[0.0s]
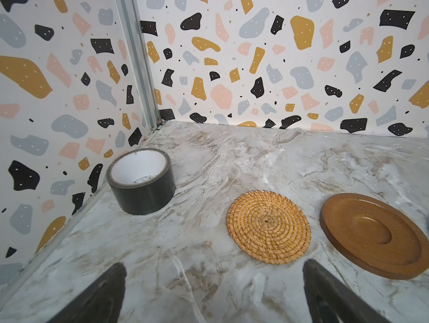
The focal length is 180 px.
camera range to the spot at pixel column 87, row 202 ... 350 millimeters
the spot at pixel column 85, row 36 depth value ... 330 millimeters
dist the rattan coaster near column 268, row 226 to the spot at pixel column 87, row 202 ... 340 millimeters
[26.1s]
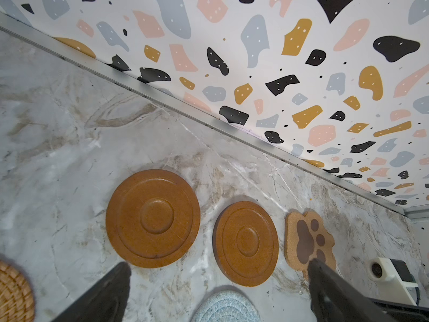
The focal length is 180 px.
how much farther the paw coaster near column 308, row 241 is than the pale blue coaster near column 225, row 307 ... 94 millimeters
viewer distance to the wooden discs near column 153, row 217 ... 218 millimeters
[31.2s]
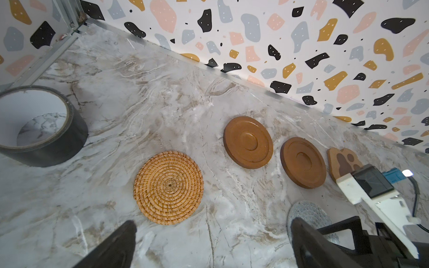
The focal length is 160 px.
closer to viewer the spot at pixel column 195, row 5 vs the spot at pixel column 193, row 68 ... the spot at pixel column 195, row 5
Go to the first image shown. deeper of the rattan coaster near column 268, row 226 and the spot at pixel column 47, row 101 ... the spot at pixel column 47, row 101
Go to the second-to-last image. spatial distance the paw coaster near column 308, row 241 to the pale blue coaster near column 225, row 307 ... 185 millimeters
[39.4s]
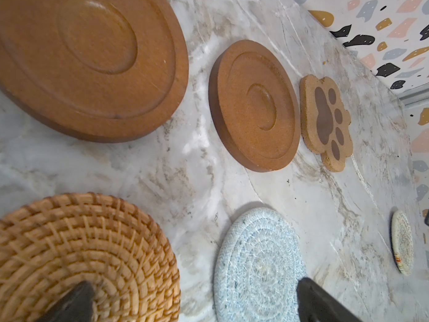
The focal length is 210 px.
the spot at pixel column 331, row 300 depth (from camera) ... 79 millimeters
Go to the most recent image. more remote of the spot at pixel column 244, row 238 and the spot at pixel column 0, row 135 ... the spot at pixel column 244, row 238
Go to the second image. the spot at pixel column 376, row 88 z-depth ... 260 millimeters
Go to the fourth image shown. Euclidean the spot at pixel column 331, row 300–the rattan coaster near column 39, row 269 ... 119 millimeters
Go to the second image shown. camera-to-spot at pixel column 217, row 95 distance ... 313 millimeters
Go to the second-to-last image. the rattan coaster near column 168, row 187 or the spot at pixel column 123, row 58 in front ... the rattan coaster near column 168, row 187
